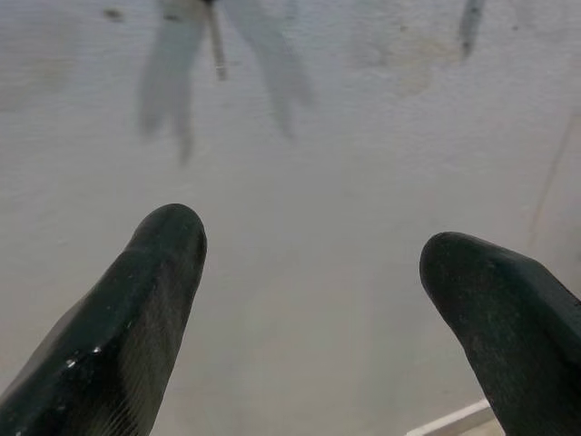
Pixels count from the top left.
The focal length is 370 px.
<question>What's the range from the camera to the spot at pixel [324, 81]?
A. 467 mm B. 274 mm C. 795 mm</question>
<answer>B. 274 mm</answer>
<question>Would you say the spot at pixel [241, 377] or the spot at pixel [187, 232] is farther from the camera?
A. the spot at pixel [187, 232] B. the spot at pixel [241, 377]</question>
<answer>B. the spot at pixel [241, 377]</answer>
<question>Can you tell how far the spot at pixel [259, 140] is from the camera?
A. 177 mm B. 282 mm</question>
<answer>B. 282 mm</answer>
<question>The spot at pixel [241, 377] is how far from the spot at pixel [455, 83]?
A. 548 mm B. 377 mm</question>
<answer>B. 377 mm</answer>
